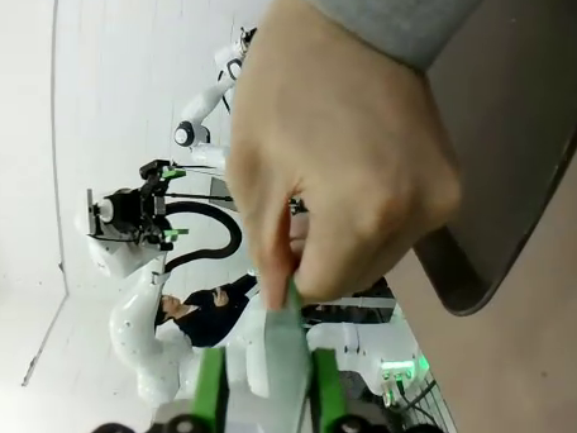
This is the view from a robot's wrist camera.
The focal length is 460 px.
Which one is less deep in the scene, the surface at (52, 348) or the surface at (532, 429)?
the surface at (532, 429)
Guess how far the surface at (41, 323) is from the lens. Answer in feet. Spell it out.
ten feet
Which is the more distant of the surface at (14, 12) and the surface at (191, 272)?
the surface at (191, 272)
